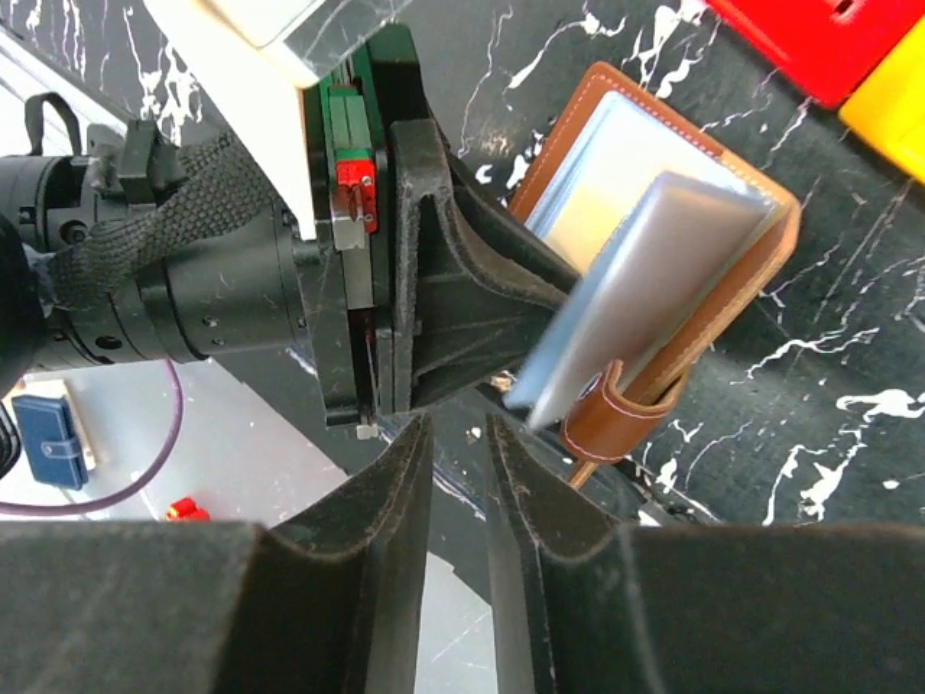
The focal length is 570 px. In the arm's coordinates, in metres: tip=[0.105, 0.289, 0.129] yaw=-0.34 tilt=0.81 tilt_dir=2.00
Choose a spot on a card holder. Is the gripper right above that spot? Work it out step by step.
Card holder: at (609, 422)
Where the gripper would land: (620, 330)
Gap right in the picture ≈ 0.023 m
Gap up in the picture ≈ -0.011 m
Picture right, in the arm's axes = (cos(yaw), sin(yaw)) = (cos(-0.34), sin(-0.34)) = (0.943, -0.333)
Picture up, in the arm's axes = (-sin(yaw), cos(yaw)) = (0.333, 0.943)
Move = gap right × picture right + gap up × picture up = 0.023 × (0.943, -0.333) + (-0.011) × (0.333, 0.943) = (0.018, -0.018) m
Goal = tip + move = (0.105, 0.289) + (0.018, -0.018) = (0.123, 0.271) m
Distance to move = √(0.018² + (-0.018)²) = 0.025 m
Lined up (within 0.02 m)? 0.025 ≥ 0.02, so no
